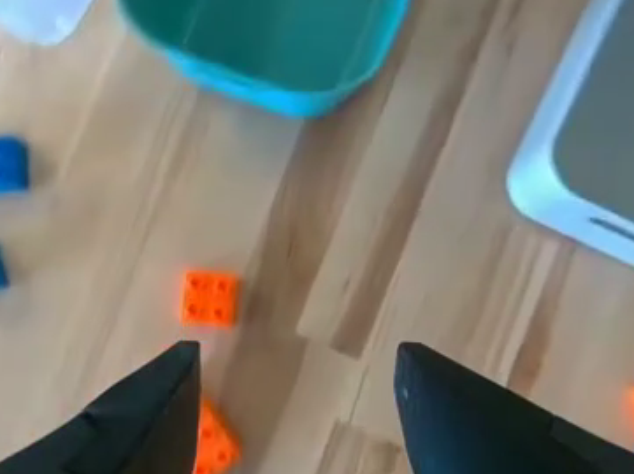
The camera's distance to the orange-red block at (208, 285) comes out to 34 cm.
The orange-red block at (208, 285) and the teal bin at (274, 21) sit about 17 cm from each other.
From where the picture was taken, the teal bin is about 36 cm away.
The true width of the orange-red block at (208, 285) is 3 cm.
